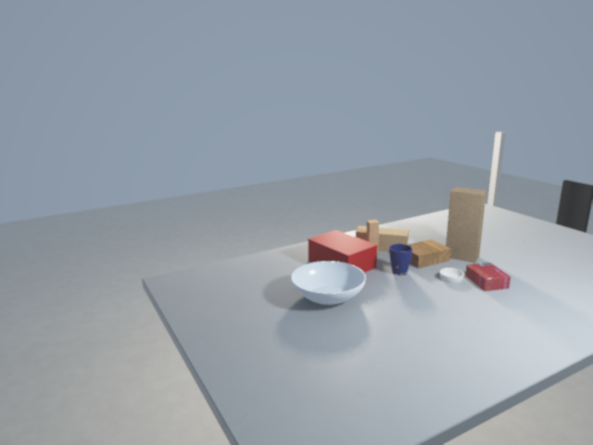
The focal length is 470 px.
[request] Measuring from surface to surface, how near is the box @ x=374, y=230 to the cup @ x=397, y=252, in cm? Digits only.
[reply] 10.6
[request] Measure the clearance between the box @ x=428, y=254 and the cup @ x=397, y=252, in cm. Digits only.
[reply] 3.1
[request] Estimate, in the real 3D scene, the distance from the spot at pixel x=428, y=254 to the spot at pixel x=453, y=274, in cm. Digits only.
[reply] 8.8
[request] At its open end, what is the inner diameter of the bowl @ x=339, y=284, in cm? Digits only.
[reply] 17.5
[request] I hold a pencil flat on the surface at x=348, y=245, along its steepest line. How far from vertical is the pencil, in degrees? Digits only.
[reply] 90
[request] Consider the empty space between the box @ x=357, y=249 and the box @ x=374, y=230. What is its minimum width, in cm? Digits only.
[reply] 5.3
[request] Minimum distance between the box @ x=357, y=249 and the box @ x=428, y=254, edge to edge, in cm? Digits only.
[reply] 9.7
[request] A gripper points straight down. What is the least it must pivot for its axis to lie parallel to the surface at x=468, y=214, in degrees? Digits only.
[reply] 0
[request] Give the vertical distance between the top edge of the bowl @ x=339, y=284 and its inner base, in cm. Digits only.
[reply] 5.0
